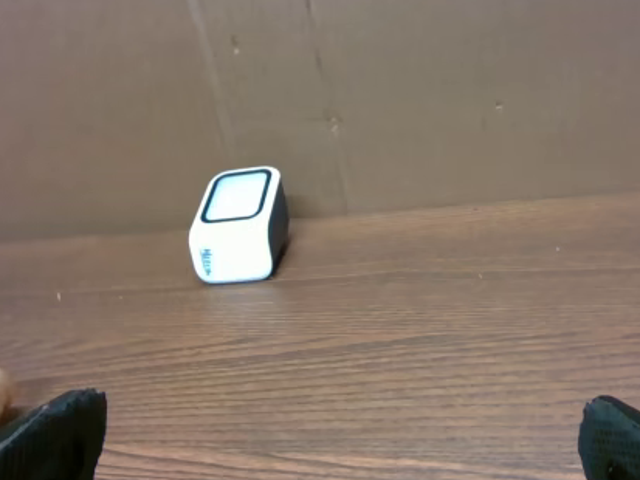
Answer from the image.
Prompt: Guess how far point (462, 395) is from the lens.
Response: 13.3 inches

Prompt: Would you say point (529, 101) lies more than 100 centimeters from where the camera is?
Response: Nope

